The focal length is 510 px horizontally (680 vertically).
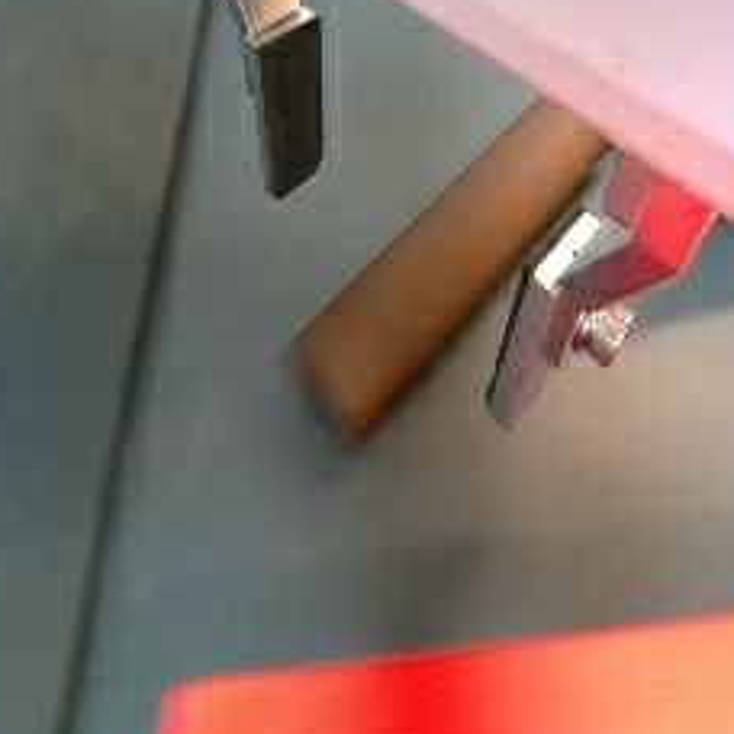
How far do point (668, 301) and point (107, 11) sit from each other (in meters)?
0.26

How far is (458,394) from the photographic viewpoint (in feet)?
0.58

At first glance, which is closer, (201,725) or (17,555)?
(201,725)

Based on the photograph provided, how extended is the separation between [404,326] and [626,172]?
0.265 feet

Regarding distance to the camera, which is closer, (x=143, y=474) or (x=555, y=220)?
(x=143, y=474)

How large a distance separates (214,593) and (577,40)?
0.14m

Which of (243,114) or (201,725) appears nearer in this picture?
(201,725)

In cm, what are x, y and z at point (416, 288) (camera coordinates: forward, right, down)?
(16.8, 1.7, -2.0)

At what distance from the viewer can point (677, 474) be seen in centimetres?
15.8

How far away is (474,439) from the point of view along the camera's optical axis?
0.17m

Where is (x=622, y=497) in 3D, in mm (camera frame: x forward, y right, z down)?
(156, 79, 30)

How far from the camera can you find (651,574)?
0.14 m

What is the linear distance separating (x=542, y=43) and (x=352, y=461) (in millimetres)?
119

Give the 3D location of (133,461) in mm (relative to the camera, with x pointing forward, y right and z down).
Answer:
(172, -81, 25)

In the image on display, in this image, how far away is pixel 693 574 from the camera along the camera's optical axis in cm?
14.5

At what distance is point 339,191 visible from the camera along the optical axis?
0.742ft

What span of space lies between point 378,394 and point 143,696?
0.09 m

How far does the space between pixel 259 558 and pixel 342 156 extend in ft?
0.48

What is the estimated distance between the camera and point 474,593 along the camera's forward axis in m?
0.15

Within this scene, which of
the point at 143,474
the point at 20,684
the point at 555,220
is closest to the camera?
the point at 20,684

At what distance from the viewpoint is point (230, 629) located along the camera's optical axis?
14.6 cm

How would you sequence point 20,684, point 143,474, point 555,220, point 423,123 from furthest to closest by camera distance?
1. point 423,123
2. point 555,220
3. point 143,474
4. point 20,684

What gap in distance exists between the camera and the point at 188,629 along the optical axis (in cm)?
14.7
